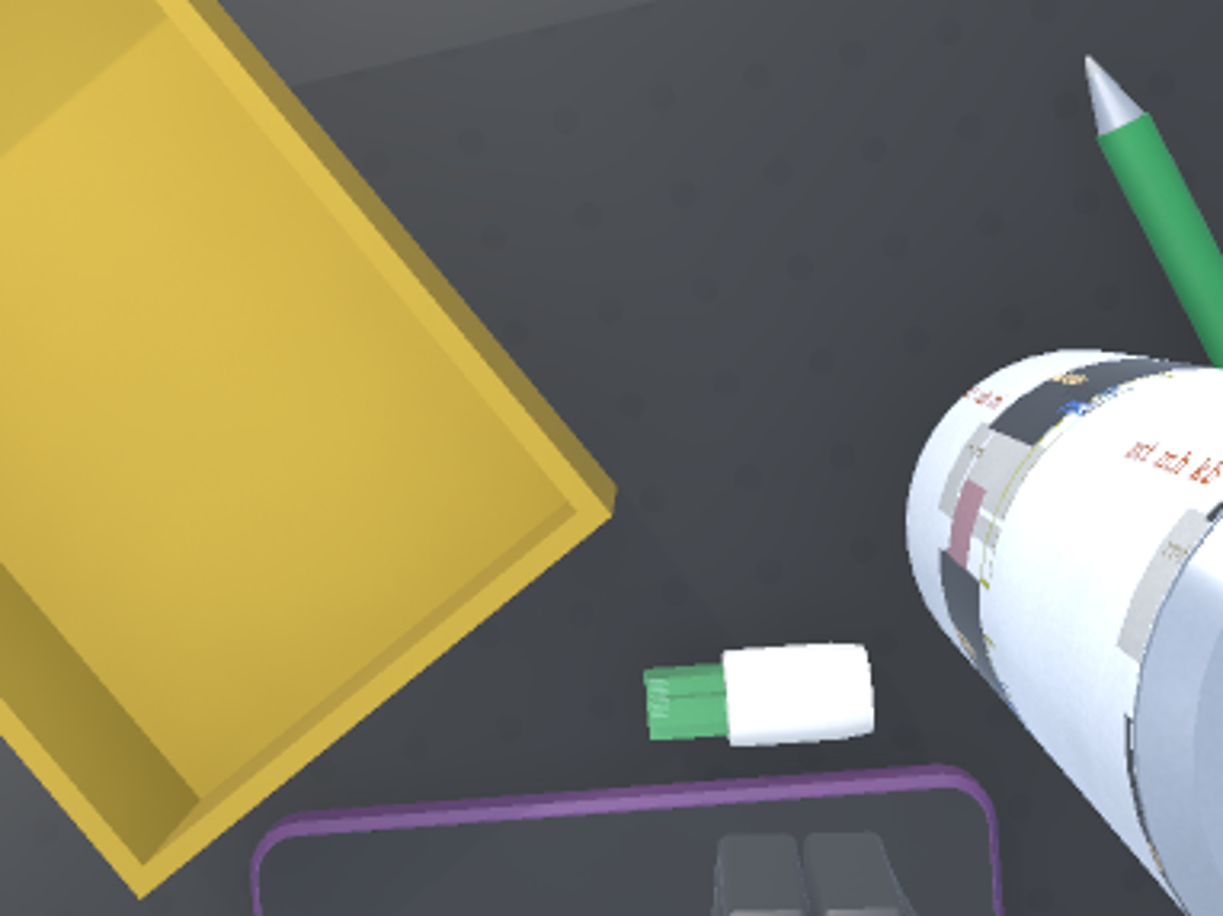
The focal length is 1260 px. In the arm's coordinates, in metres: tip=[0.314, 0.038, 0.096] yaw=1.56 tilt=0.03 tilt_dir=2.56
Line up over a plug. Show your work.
Plug: pixel (766, 696)
Going straight down, the gripper lands at: (719, 575)
Error right in the picture ≈ 0.007 m
Error up in the picture ≈ -0.019 m
Picture right, in the arm's axes = (cos(yaw), sin(yaw)) = (cos(1.56), sin(1.56)) = (0.011, 1.000)
Picture up, in the arm's axes = (-sin(yaw), cos(yaw)) = (-1.000, 0.011)
Move = error right × picture right + error up × picture up = 0.007 × (0.011, 1.000) + (-0.019) × (-1.000, 0.011) = (0.019, 0.007) m
Target = tip + move = (0.314, 0.038) + (0.019, 0.007) = (0.333, 0.045) m
Distance to move = √(0.019² + 0.007²) = 0.02025 m
Lined up to begin with (within 0.02 m)? 0.02025 ≥ 0.02, so no
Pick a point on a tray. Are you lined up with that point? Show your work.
Tray: pixel (81, 328)
Going straight down, the gripper lands at: (719, 575)
Error right in the picture ≈ -0.122 m
Error up in the picture ≈ 0.053 m
Picture right, in the arm's axes = (cos(yaw), sin(yaw)) = (cos(1.56), sin(1.56)) = (0.011, 1.000)
Picture up, in the arm's axes = (-sin(yaw), cos(yaw)) = (-1.000, 0.011)
Move = error right × picture right + error up × picture up = -0.122 × (0.011, 1.000) + 0.053 × (-1.000, 0.011) = (-0.054, -0.121) m
Target = tip + move = (0.314, 0.038) + (-0.054, -0.121) = (0.260, -0.083) m
Distance to move = √((-0.054)² + (-0.121)²) = 0.133 m
Lined up (within 0.02 m)? 0.133 ≥ 0.02, so no
